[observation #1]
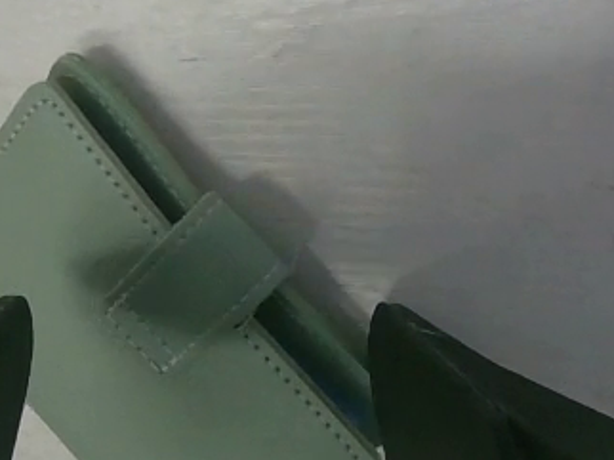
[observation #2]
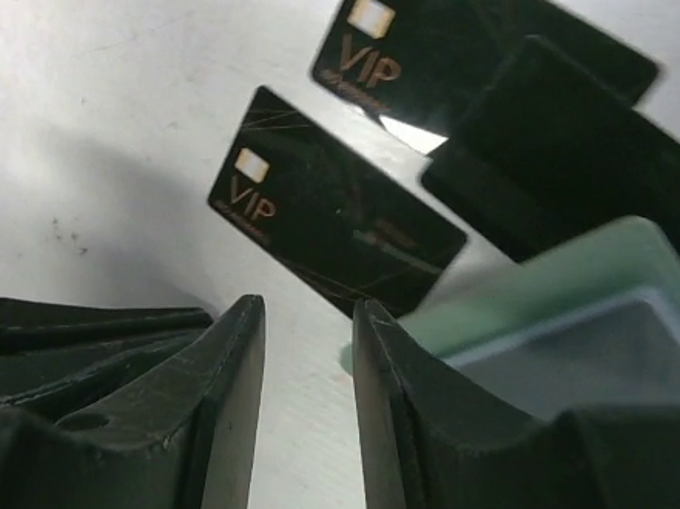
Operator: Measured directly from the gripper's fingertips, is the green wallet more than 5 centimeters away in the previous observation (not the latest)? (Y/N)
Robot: N.
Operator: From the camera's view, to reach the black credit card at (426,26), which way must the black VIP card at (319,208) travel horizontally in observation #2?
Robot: right
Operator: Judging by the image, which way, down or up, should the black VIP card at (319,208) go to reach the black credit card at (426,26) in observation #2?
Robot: up
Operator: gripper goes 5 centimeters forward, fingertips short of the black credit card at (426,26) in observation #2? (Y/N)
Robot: Y.
